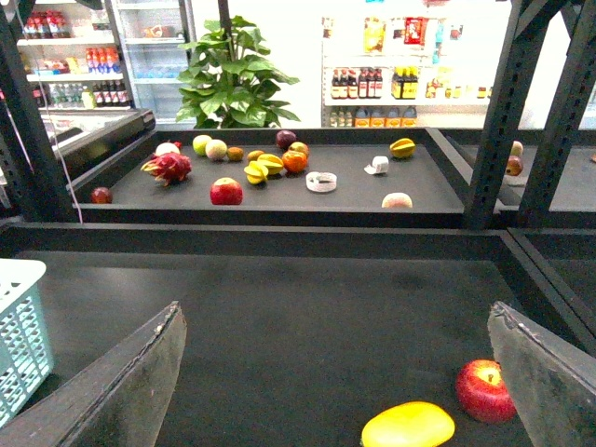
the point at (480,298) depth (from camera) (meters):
0.720
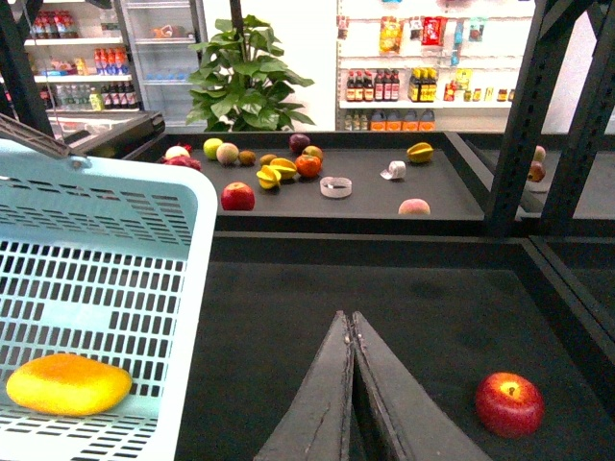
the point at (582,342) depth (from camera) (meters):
0.591
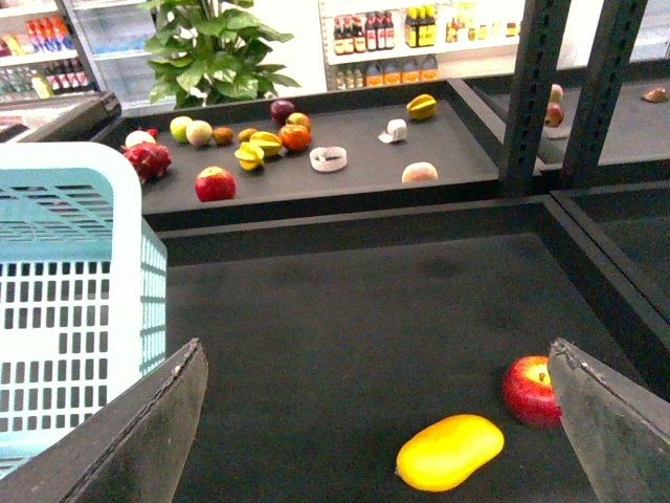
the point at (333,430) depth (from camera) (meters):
0.514
